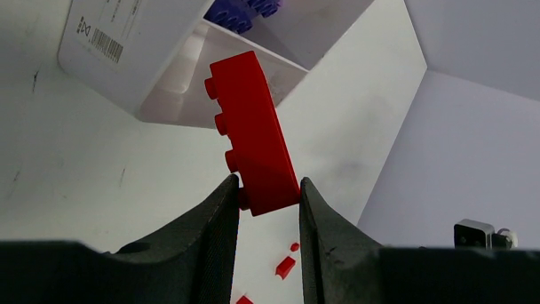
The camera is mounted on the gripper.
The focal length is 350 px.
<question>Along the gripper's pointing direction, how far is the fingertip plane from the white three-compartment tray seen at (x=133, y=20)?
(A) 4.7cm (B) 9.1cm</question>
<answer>A</answer>
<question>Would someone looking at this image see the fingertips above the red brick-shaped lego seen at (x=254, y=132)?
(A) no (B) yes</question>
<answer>A</answer>
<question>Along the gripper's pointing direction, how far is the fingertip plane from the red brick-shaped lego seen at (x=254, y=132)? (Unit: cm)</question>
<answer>0.7cm</answer>
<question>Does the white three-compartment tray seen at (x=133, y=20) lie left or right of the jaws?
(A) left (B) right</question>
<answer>A</answer>
